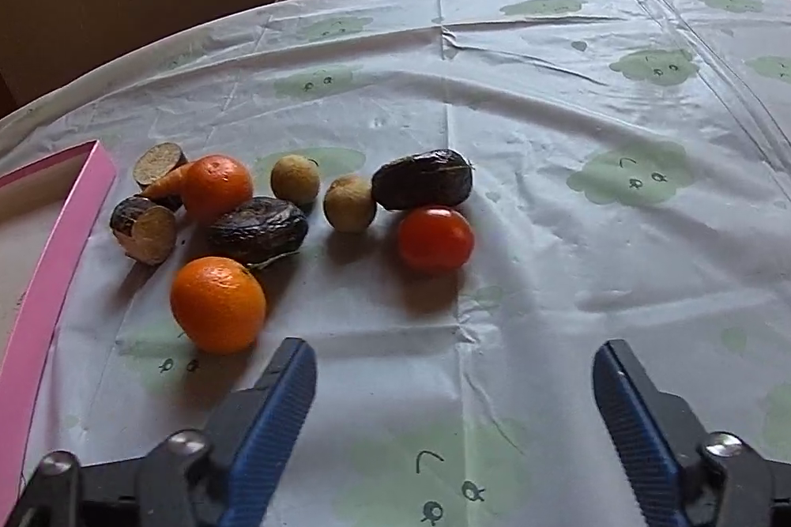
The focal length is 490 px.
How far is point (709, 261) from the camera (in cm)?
18.5
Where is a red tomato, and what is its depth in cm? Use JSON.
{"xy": [437, 239], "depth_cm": 19.0}
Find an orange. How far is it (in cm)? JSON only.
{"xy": [217, 297], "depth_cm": 16.4}
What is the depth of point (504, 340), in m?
0.17
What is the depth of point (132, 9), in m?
1.09
